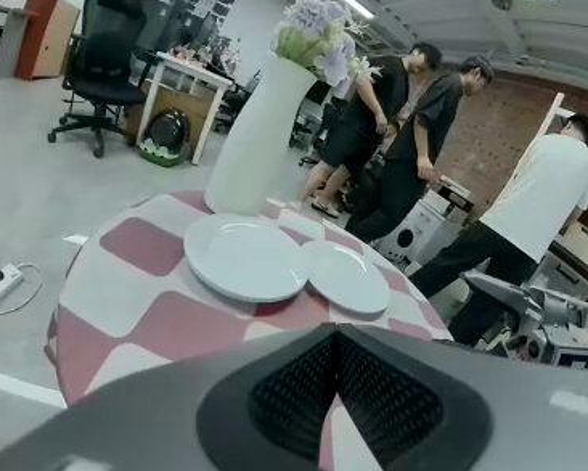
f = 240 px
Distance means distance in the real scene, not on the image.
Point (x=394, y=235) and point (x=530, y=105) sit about 218cm from each other.
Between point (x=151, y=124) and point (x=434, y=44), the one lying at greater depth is point (x=434, y=44).
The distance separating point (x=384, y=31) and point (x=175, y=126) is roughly 407cm.
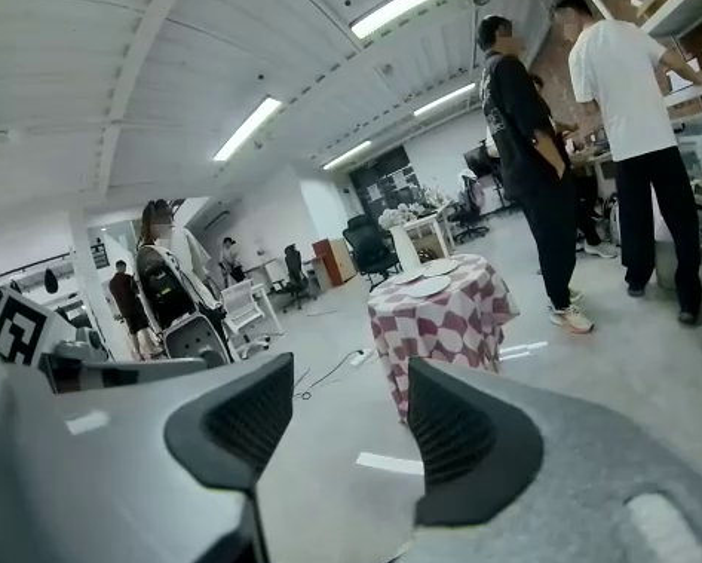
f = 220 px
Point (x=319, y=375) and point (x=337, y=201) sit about 420cm from each other.
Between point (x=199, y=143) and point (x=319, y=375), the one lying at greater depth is point (x=199, y=143).
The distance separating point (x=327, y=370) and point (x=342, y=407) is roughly 50cm.
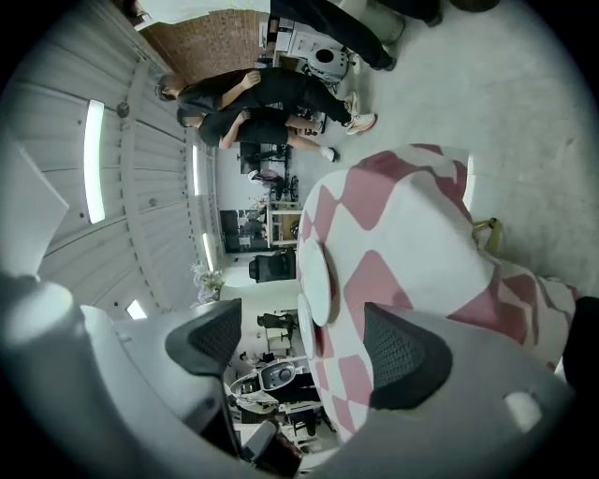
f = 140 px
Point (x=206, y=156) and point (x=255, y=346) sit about 626cm from each other.
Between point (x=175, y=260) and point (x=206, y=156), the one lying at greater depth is point (x=206, y=156).
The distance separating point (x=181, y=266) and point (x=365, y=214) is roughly 396cm.
